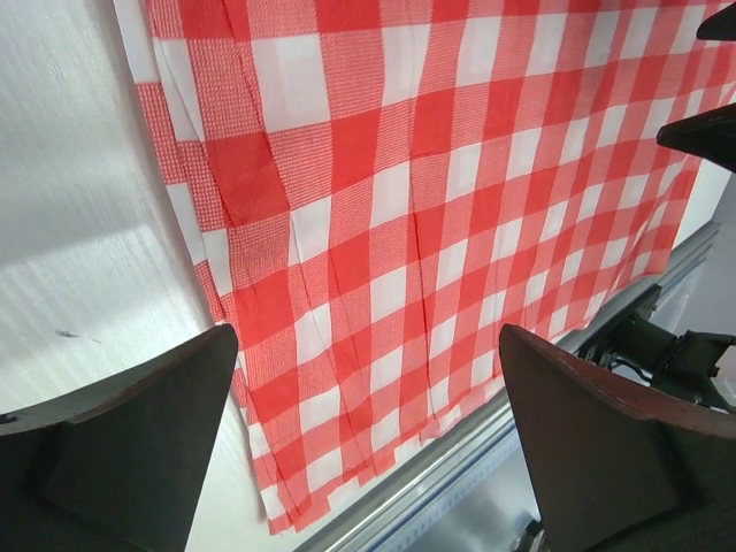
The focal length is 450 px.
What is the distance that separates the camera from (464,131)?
24.5 cm

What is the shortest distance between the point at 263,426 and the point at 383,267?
115 millimetres

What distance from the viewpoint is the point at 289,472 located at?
0.30 m

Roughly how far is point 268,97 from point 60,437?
14.3 centimetres

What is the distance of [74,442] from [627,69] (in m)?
0.38

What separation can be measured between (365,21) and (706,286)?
90.3 cm

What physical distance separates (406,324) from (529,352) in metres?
0.18

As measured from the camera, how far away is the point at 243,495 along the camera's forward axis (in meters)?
0.29

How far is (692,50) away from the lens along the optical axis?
346 mm

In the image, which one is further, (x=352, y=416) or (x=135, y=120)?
(x=352, y=416)

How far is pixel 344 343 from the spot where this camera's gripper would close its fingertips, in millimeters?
123

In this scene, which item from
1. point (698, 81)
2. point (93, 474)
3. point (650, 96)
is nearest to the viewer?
point (93, 474)

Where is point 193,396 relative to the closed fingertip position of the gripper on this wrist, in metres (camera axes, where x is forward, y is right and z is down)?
(-0.033, -0.040, 0.010)

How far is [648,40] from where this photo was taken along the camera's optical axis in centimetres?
30.5

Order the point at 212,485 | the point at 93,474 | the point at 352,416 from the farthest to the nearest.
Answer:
1. the point at 352,416
2. the point at 212,485
3. the point at 93,474

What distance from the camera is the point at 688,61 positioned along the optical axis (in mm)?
352

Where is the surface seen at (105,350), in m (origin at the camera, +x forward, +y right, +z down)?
(0.184, -0.101, 0.024)

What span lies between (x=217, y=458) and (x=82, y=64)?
0.20 meters

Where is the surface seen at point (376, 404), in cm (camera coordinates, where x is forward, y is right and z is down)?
(32.8, 1.6, 8.2)

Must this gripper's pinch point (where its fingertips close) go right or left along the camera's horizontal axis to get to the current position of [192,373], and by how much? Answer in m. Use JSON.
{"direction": "left", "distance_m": 0.040}

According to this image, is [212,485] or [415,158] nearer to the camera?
[415,158]

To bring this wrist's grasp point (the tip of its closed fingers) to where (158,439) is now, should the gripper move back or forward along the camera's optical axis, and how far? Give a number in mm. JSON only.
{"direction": "back", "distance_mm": 51}

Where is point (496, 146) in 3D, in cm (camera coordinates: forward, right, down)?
(26.6, 8.6, -8.7)

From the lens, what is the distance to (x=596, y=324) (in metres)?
0.56

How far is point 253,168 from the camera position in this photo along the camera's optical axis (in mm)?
183

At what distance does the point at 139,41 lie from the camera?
0.458ft

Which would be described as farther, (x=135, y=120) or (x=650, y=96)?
(x=650, y=96)
